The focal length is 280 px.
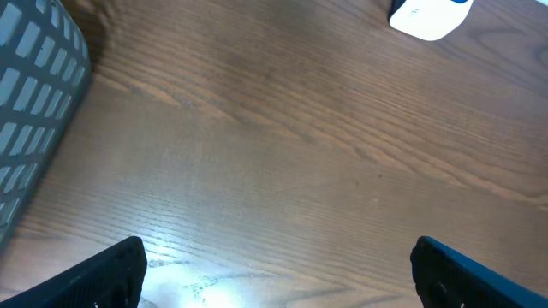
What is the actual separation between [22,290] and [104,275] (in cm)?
33.7

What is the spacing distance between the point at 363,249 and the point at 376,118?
0.19 metres

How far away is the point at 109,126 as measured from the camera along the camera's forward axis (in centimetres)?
32.4

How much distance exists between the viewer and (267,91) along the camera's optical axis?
1.205 ft

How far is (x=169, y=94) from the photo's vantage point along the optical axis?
340 millimetres

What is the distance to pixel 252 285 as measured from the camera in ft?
1.17

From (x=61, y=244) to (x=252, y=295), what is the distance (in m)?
0.23

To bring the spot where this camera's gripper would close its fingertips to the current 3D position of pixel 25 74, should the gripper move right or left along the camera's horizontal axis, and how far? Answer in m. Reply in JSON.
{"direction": "left", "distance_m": 0.182}

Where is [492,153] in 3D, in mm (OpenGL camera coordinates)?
(351, 2, -447)

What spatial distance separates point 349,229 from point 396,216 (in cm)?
7.6

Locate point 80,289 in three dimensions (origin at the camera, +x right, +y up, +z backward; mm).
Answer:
(-50, -34, -70)

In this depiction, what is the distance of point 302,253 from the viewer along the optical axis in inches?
14.61

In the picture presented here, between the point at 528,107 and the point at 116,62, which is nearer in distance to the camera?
the point at 116,62

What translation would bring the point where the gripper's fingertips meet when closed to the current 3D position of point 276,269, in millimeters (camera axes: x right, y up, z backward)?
(1, -117, -267)

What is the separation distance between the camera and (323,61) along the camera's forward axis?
1.267 feet

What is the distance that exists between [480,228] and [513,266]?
0.09 metres

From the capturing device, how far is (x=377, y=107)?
40.2 cm

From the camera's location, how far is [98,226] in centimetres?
31.8

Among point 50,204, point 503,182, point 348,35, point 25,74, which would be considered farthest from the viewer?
point 503,182

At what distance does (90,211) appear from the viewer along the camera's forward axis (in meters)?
0.32

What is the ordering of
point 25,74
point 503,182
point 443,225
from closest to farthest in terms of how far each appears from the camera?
1. point 25,74
2. point 443,225
3. point 503,182

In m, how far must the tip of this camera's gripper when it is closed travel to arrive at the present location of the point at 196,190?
0.27

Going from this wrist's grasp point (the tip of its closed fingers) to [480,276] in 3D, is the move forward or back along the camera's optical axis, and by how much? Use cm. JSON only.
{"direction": "back", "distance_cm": 3.0}

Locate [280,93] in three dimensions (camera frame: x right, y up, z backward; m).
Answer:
(0.005, 0.081, -0.371)

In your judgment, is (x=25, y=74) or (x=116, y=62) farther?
(x=116, y=62)

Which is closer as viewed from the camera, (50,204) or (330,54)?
(50,204)

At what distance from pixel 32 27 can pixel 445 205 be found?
51.4 cm
